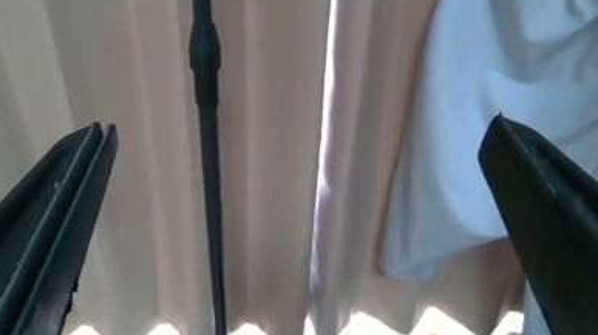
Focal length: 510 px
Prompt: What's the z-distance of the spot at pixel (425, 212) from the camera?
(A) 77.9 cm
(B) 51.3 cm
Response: A

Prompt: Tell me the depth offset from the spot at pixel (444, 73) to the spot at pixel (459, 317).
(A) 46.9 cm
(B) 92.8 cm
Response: A

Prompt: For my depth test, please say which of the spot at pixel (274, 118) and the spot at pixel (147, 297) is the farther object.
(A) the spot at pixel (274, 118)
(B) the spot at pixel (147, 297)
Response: B

